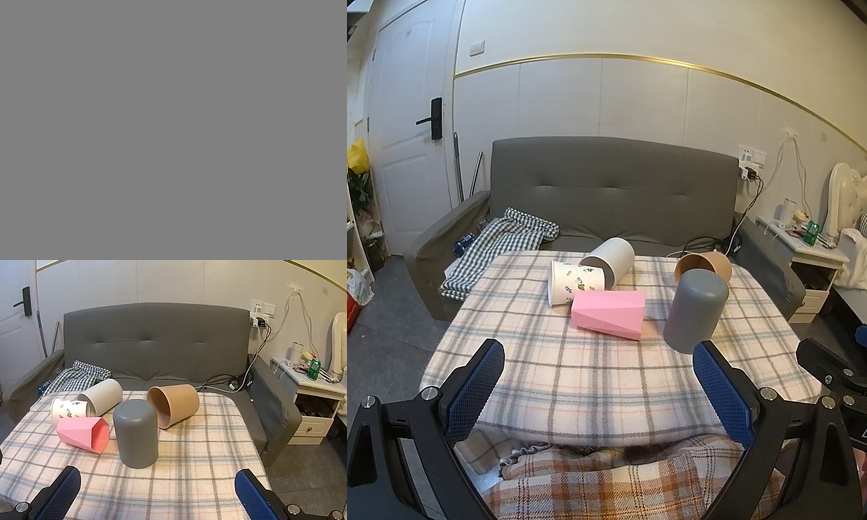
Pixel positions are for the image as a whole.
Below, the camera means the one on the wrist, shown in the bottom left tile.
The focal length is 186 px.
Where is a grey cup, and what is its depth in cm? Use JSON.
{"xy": [135, 433], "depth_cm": 26.7}
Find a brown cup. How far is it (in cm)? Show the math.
Location: (173, 405)
Opposite edges: (168, 385), (181, 419)
Size in pixels = √((181 − 168)² + (419 − 385)²) = 36 px
Physical size ≈ 7.4 cm
Depth = focal length × physical size ÷ size in pixels = 186 × 7.4 ÷ 36 = 38.2 cm
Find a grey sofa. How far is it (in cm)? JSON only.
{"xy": [159, 354], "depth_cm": 100.8}
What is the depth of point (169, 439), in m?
0.367
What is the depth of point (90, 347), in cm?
104.2
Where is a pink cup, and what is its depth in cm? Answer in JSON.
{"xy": [84, 434], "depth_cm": 30.4}
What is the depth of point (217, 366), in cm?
98.4
